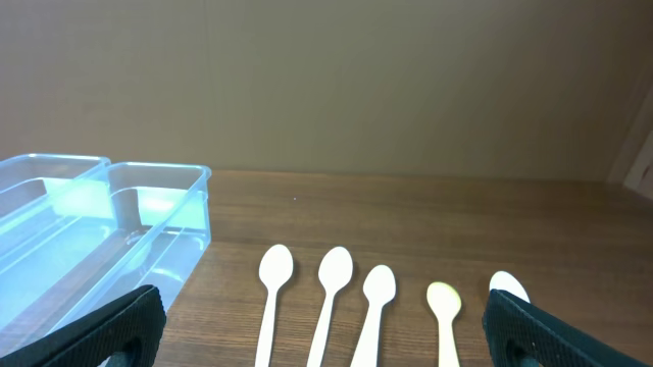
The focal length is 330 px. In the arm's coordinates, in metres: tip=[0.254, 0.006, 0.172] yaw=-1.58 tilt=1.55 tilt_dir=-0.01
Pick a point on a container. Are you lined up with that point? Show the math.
Container: pixel (118, 239)
Going straight down, the gripper lands: below the image
Offset right in the image: about -0.265 m
Offset up in the image: about 0.282 m
Image right, in the arm's axes = (cos(yaw), sin(yaw)) = (cos(-1.58), sin(-1.58)) = (-0.009, -1.000)
Image up, in the arm's axes = (-sin(yaw), cos(yaw)) = (1.000, -0.009)
Move = offset right * image right + offset up * image up = -0.265 * (-0.009, -1.000) + 0.282 * (1.000, -0.009) = (0.284, 0.262) m
Target = tip + move = (0.254, 0.006) + (0.284, 0.262) = (0.538, 0.268) m
Length of the move = sqrt(0.284^2 + 0.262^2) = 0.386 m
Lined up (within 0.02 m)? 0.386 >= 0.02, so no
